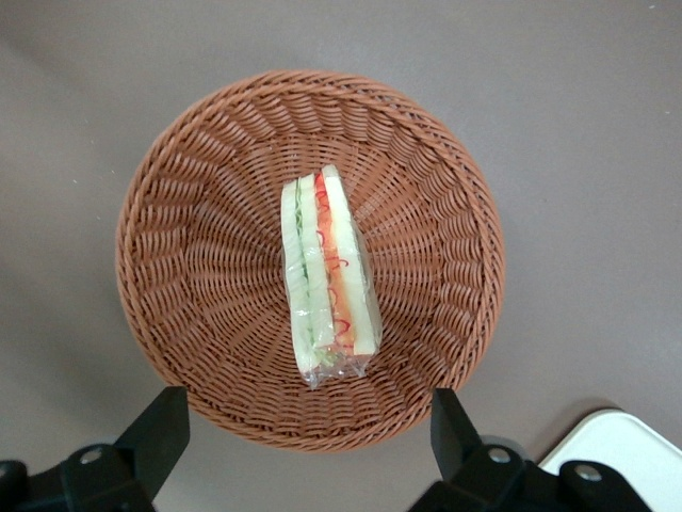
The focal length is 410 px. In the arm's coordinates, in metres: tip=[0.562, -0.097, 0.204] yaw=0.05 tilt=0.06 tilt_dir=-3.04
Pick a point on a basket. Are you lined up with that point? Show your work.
Basket: at (197, 237)
Where the gripper would land: (330, 327)
Gap right in the picture ≈ -0.122 m
Gap up in the picture ≈ 0.041 m
Picture right, in the arm's axes = (cos(yaw), sin(yaw)) = (cos(0.05), sin(0.05)) = (0.999, 0.050)
Picture up, in the arm's axes = (-sin(yaw), cos(yaw)) = (-0.050, 0.999)
Move = gap right × picture right + gap up × picture up = -0.122 × (0.999, 0.050) + 0.041 × (-0.050, 0.999) = (-0.124, 0.035) m
New position = tip + move = (0.562, -0.097) + (-0.124, 0.035) = (0.438, -0.062) m
Length of the move = √((-0.124)² + 0.035²) = 0.129 m
Lined up (within 0.02 m)? 0.129 ≥ 0.02, so no
